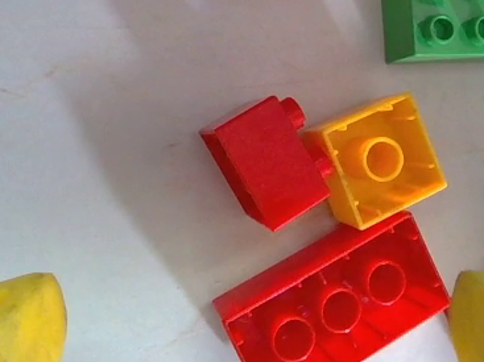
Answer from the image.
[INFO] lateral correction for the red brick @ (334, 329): right
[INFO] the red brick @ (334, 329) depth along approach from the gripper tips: 3.6cm
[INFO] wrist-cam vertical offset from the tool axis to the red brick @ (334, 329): down by 4.9cm
